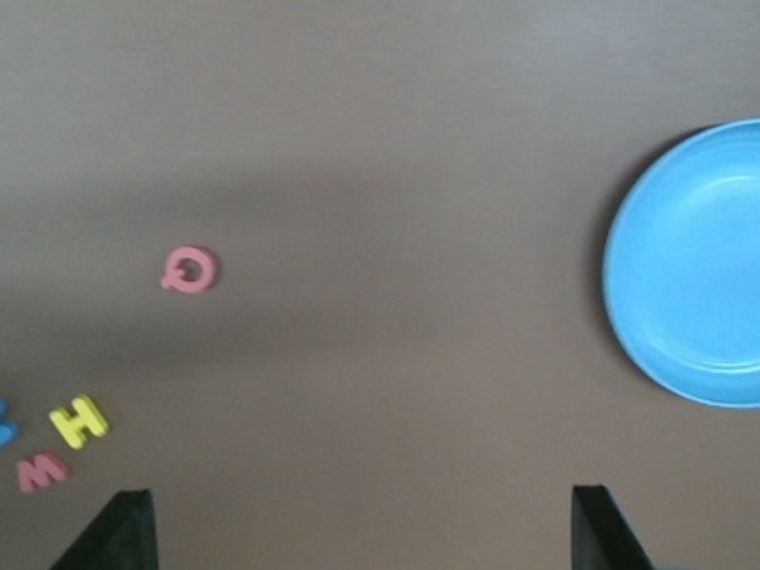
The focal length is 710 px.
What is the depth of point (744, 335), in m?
0.49
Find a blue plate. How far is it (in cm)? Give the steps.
Location: (755, 265)
Edge pixels: (755, 121), (755, 406)
Span in the image = 406 − 121 = 285 px
Actual span ≈ 19.5 cm
Distance from the camera = focal length × actual span / span in the image = 710 × 19.5 / 285 = 48.6 cm
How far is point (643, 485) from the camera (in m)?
0.52
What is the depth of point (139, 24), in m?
0.46
